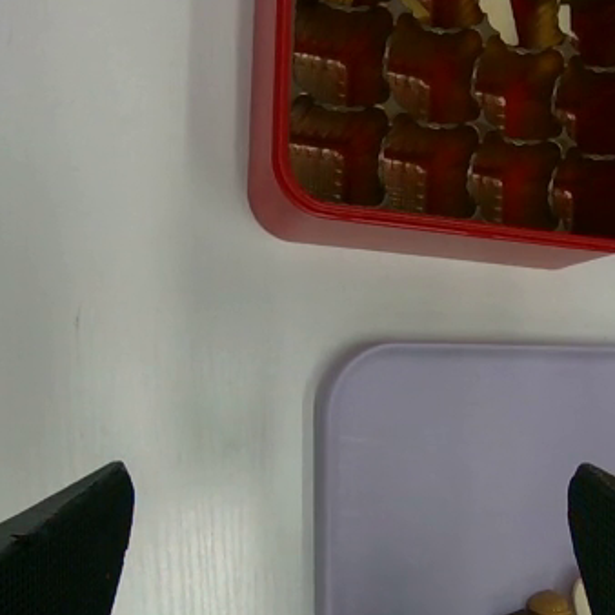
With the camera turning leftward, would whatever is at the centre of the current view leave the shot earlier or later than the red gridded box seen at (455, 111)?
later
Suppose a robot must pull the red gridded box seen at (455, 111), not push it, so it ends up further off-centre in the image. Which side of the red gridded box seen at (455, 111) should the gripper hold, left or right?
right
